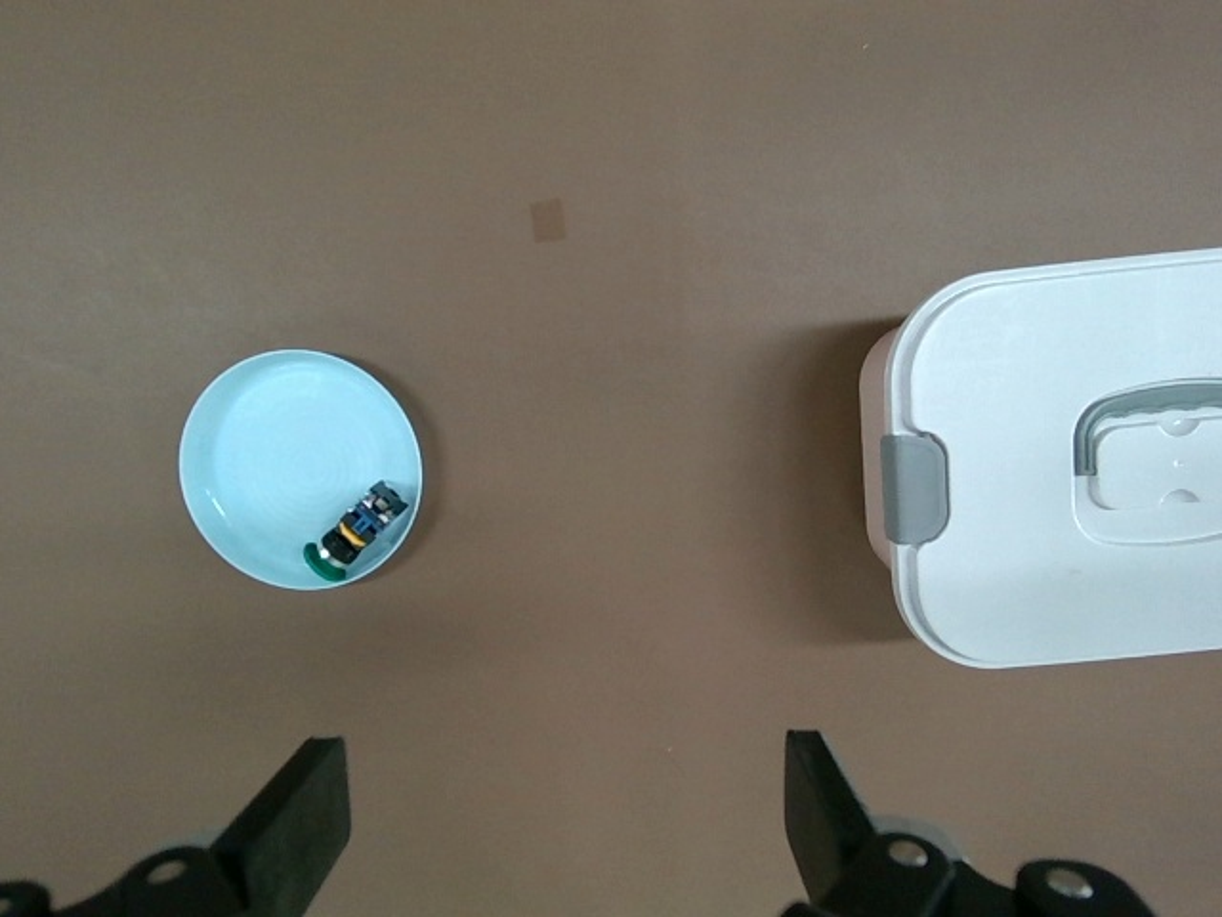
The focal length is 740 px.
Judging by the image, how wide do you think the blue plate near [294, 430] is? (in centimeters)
18.4 centimeters

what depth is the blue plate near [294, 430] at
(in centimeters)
57.3 centimeters

